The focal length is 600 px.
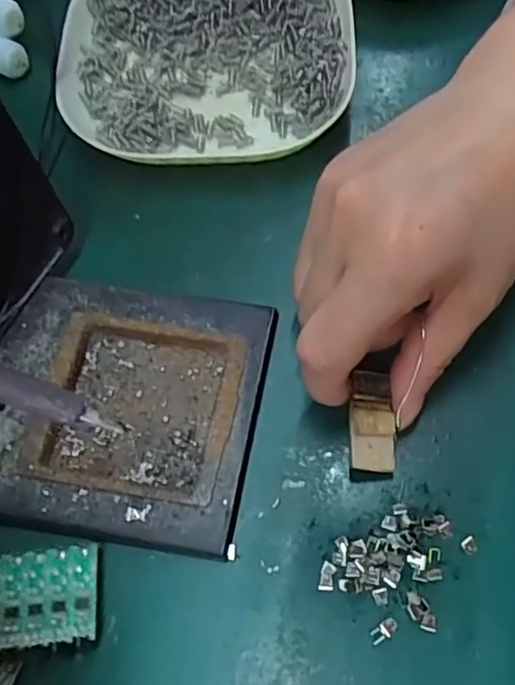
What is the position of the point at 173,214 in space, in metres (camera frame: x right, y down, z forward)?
(-0.038, -0.059, 0.289)

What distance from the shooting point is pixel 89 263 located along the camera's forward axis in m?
0.289

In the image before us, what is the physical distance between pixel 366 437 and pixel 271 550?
55 millimetres

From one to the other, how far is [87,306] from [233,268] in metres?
0.065

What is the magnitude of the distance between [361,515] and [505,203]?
0.400 feet

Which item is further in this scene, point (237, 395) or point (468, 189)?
point (237, 395)

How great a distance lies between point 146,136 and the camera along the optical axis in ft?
0.989

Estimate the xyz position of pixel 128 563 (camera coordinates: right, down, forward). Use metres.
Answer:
(-0.047, 0.082, 0.223)

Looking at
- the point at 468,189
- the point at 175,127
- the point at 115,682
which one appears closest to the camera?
the point at 468,189

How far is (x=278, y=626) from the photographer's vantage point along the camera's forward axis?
209 millimetres

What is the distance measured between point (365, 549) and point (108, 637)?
98mm

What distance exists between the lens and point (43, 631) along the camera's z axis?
0.680ft

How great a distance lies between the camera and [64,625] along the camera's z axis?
8.17 inches

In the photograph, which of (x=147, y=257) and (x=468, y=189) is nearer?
(x=468, y=189)

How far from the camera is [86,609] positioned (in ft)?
0.689

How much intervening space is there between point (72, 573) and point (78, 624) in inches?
0.69

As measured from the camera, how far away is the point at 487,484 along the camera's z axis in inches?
8.70

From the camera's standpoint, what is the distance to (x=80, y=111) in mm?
311

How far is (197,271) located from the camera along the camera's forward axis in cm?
27.6

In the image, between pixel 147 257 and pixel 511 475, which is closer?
pixel 511 475

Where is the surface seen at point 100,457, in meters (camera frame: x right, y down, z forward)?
(-0.061, 0.046, 0.240)

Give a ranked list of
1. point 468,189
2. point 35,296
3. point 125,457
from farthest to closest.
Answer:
point 35,296 > point 125,457 > point 468,189

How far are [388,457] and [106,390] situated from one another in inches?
4.64
